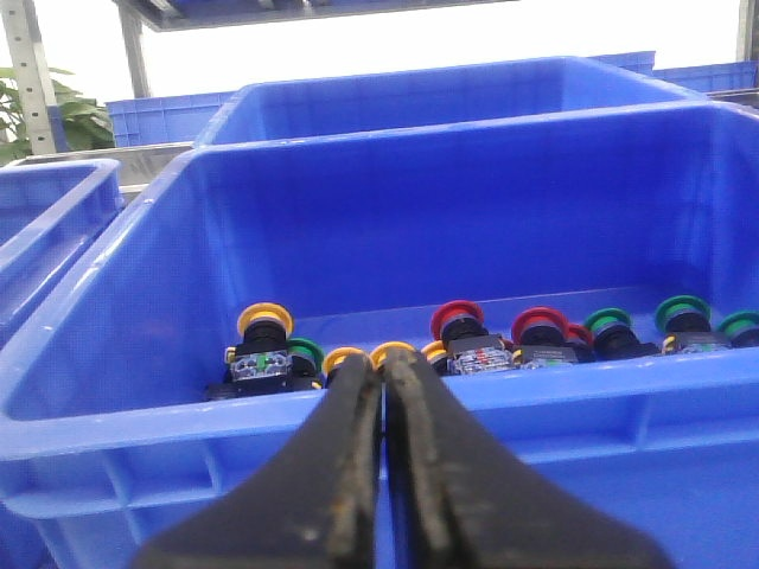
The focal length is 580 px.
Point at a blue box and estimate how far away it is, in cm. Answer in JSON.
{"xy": [293, 109], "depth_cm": 76.0}
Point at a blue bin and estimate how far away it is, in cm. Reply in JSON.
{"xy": [157, 119], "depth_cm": 139.7}
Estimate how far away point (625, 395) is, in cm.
17.0
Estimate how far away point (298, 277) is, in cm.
49.6
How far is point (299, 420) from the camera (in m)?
0.169
